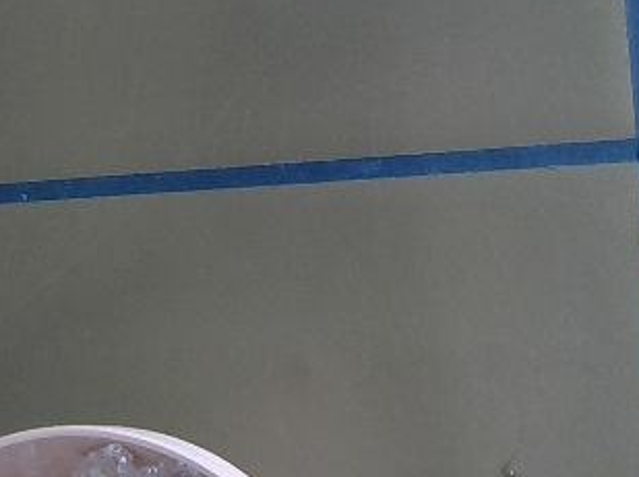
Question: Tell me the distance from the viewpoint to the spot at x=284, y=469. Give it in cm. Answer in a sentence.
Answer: Looking through the camera, the spot at x=284, y=469 is about 44.2 cm away.

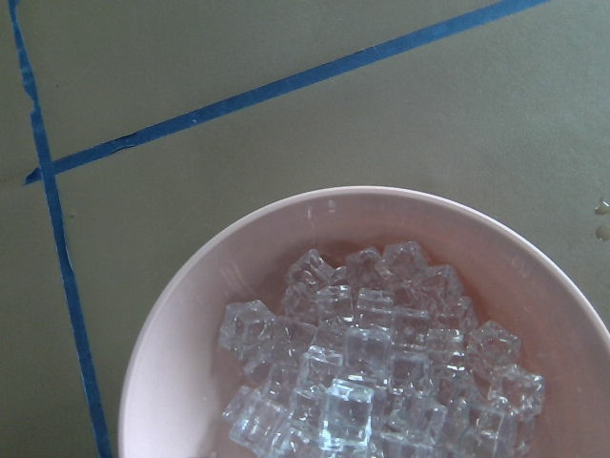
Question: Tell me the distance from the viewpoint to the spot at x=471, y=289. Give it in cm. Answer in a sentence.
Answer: Looking through the camera, the spot at x=471, y=289 is about 22.7 cm away.

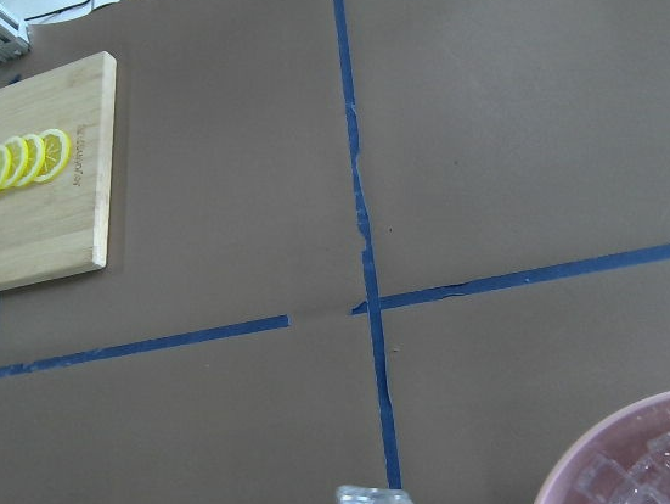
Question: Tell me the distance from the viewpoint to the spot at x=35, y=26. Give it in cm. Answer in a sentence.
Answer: Looking through the camera, the spot at x=35, y=26 is about 67.5 cm away.

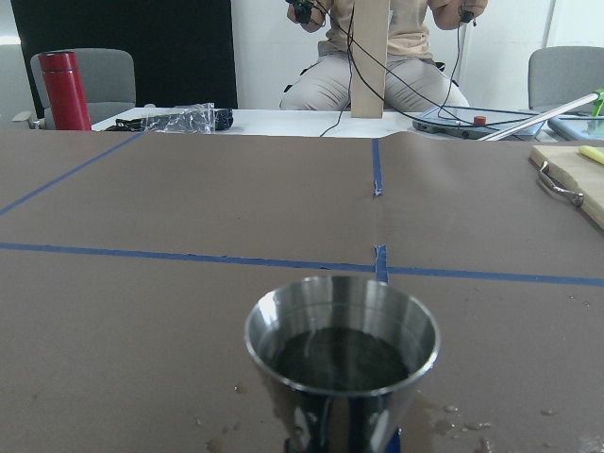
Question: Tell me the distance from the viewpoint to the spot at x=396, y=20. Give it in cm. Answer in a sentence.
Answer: Looking through the camera, the spot at x=396, y=20 is about 156.5 cm away.

